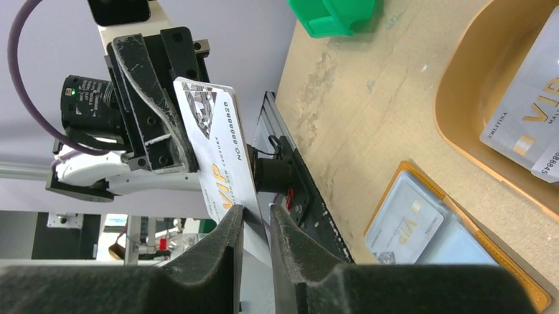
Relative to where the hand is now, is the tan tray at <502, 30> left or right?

right

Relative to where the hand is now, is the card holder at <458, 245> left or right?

right

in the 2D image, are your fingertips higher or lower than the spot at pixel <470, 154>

Lower

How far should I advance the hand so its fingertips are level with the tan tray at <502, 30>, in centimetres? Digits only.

12

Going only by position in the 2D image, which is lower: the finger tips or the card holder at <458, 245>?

The card holder at <458, 245>

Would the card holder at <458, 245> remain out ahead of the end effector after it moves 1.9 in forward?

No

